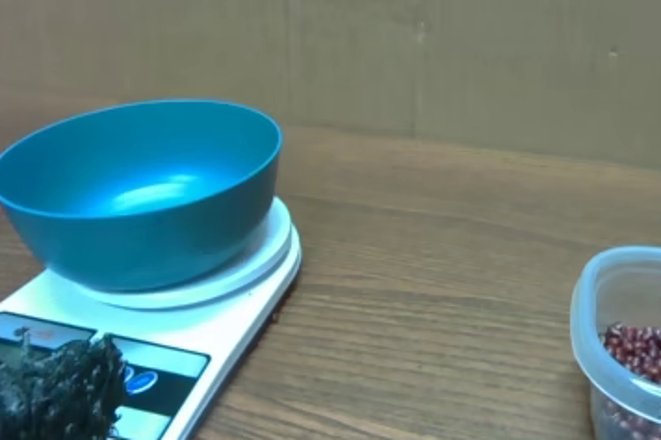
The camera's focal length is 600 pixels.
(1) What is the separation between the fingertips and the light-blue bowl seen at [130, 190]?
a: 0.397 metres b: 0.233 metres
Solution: a: 0.397 metres
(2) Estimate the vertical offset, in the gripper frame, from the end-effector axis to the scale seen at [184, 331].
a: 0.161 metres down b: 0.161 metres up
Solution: a: 0.161 metres down
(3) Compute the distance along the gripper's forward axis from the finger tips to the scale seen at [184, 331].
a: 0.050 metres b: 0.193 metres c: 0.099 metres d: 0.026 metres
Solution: b: 0.193 metres
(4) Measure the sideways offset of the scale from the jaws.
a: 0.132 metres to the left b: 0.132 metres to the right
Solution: a: 0.132 metres to the left
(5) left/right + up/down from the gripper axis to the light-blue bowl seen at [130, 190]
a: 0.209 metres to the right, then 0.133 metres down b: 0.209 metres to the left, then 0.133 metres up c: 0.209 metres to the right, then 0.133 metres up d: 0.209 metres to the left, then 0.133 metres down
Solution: d: 0.209 metres to the left, then 0.133 metres down
